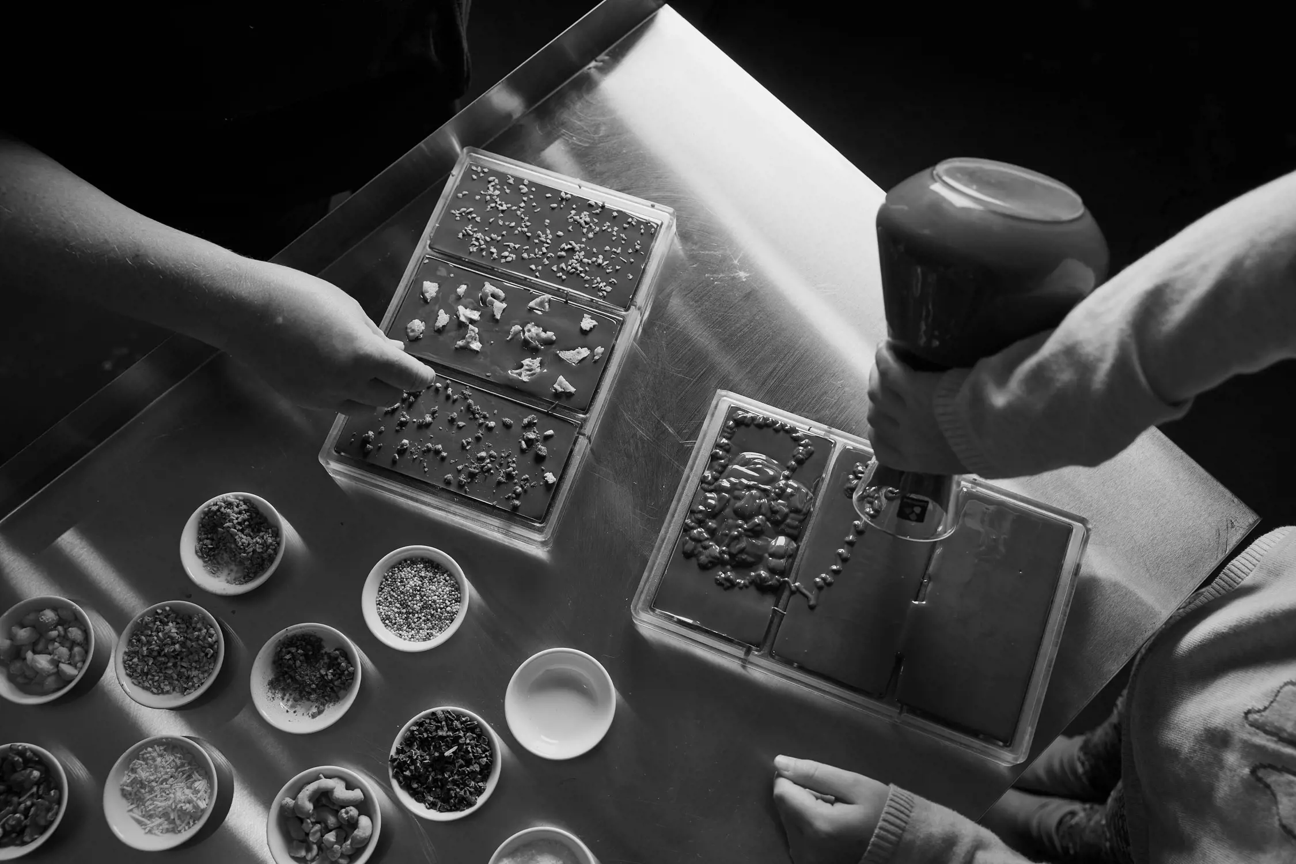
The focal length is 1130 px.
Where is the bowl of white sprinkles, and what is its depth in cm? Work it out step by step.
Location: (159, 793)
Edges: (120, 840), (200, 746)
Apparent span = √((200 − 120)² + (840 − 746)²) = 123 px
Real span ≈ 7.7 cm
Depth = focal length × real span / apparent span = 1130 × 7.7 / 123 = 70.7 cm
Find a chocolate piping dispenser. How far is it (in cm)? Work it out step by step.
Location: (971, 295)
Edges: (888, 531), (1015, 166)
Apparent span = √((1015 − 888)² + (531 − 166)²) = 386 px
Real span ≈ 17.2 cm
Depth = focal length × real span / apparent span = 1130 × 17.2 / 386 = 50.4 cm
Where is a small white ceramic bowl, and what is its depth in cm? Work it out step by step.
Location: (489, 780)
Edges: (402, 803), (494, 731)
Apparent span = √((494 − 402)² + (803 − 731)²) = 117 px
Real span ≈ 7.3 cm
Depth = focal length × real span / apparent span = 1130 × 7.3 / 117 = 70.5 cm
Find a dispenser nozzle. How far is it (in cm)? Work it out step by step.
Location: (909, 503)
Edges: (856, 491), (958, 512)
Apparent span = √((958 − 856)² + (512 − 491)²) = 104 px
Real span ≈ 6.9 cm
Depth = focal length × real span / apparent span = 1130 × 6.9 / 104 = 75.0 cm
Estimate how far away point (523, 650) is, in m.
0.756
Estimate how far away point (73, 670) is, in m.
0.726
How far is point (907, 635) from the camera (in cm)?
73.8
